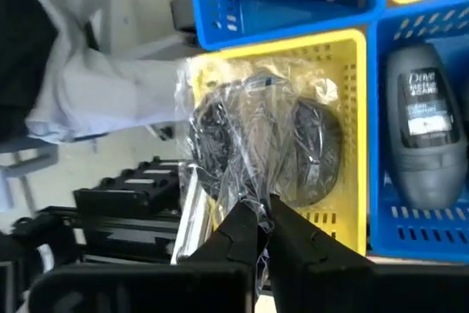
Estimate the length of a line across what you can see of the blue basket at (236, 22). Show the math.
Actual size ≈ 9.6 cm
Opposite edges: (196, 25), (351, 25)
Size in the image = 351 − 196 = 155 px
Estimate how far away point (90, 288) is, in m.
0.035
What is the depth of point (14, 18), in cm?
49.4
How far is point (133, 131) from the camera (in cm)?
133.7
